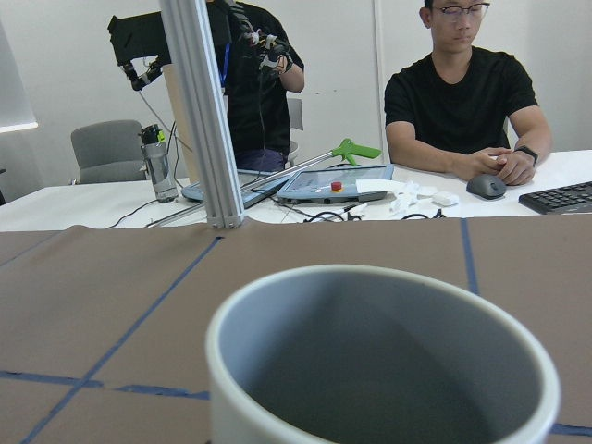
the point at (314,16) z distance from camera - 235 cm
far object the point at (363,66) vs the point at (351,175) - The point at (363,66)
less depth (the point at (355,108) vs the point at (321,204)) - The point at (321,204)
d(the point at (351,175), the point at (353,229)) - 53 cm
